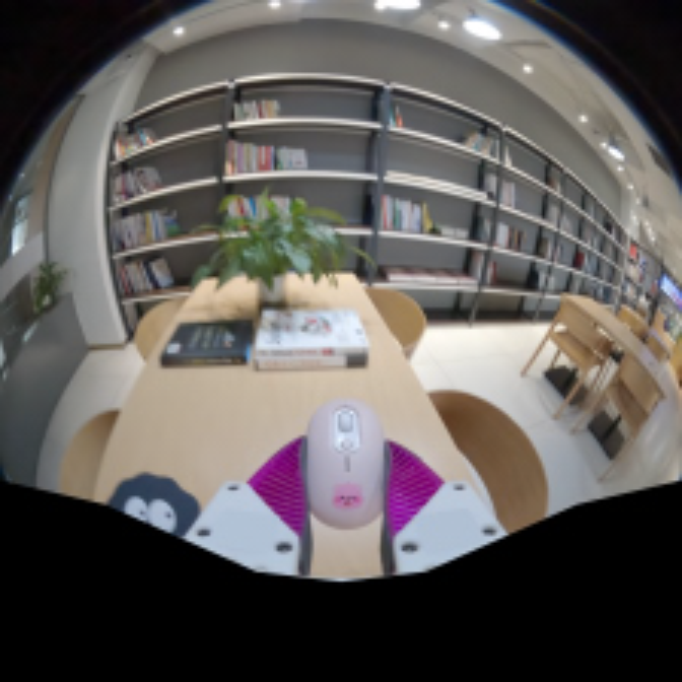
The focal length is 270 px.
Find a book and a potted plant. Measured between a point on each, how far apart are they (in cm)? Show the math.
Book: at (339, 330), depth ≈ 67.7 cm
Potted plant: at (302, 232), depth ≈ 70.3 cm
Gap in the image plane ≈ 29.5 cm
Depth gap = 70.3 − 67.7 = 2.6 cm
Total distance = √(gap in the image plane² + depth gap²) = √(29.5² + 2.6²) = 29.6 cm
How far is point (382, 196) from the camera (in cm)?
183.9
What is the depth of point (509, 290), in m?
2.349
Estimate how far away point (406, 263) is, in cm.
236.1
